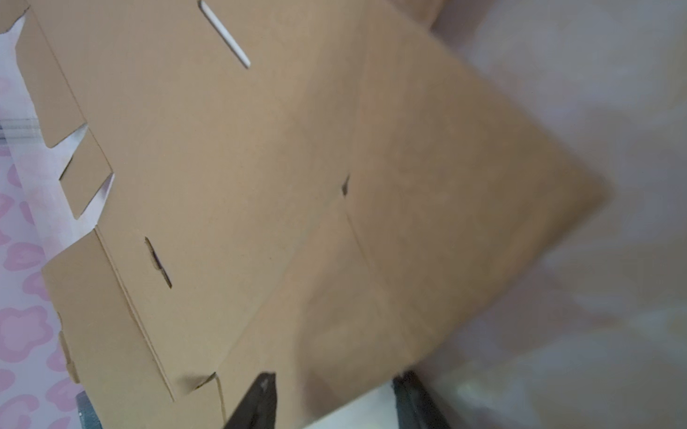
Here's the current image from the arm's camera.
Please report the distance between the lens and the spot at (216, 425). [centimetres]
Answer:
16.8 centimetres
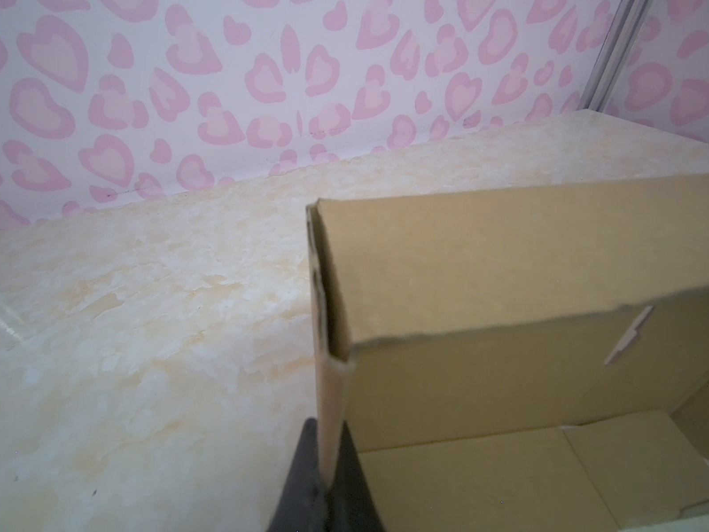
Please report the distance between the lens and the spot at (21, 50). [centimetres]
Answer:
32.7 centimetres
